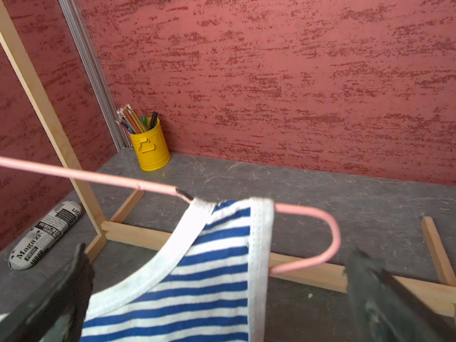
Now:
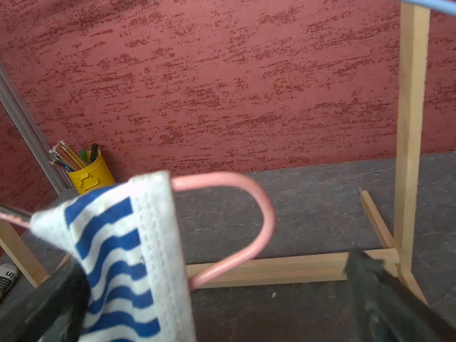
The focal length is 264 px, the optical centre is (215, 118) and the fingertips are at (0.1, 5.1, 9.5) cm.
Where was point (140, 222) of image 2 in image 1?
[252, 223]
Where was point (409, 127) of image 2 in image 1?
out of view
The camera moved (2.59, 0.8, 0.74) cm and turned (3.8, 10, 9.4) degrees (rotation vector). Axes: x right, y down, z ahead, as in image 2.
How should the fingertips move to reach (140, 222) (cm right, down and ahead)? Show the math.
Match in image 1: (252, 223)
Lens distortion: small
Without the rotation = (252, 223) rotated by (-3.8, -10, -9.4) degrees = (225, 238)
Disparity in x = 225 - 140 = 85 px
Pixels from centre = 225 - 215 = 10 px
Depth = (focal length * move right - pixels from centre * move ahead) / disparity = (264 * 2.59 - 10 * 0.74) / 85 = (683.76 - 7.4) / 85 = 676.36 / 85 = 8.0 cm
Right of the camera = (x - centre x) * depth / focal length = (140 - 215) * 8.0 / 264 = -2.3 cm
Down from the camera = (y - centre y) * depth / focal length = (222 - 118) * 8.0 / 264 = 3.2 cm
Offset = (right, down, depth) - fingertips = (-2.3, 3.2, 8.0) - (0.1, 5.1, 9.5) = (-2.4, -1.9, -1.5) cm
Would the fingertips close on that exact spot? no
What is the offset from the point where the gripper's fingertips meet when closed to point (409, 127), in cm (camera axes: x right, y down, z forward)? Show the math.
Match in image 1: out of view, so can't triangulate
Depth by eye ~ 26.4 cm
Right of the camera = (x - centre x) * depth / focal length = (409 - 215) * 26.4 / 264 = 19.4 cm
Down from the camera = (y - centre y) * depth / focal length = (127 - 118) * 26.4 / 264 = 0.9 cm
Offset = (right, down, depth) - fingertips = (19.4, 0.9, 26.4) - (0.1, 5.1, 9.5) = (19.3, -4.2, 16.9) cm
Would the fingertips close on that exact spot? no
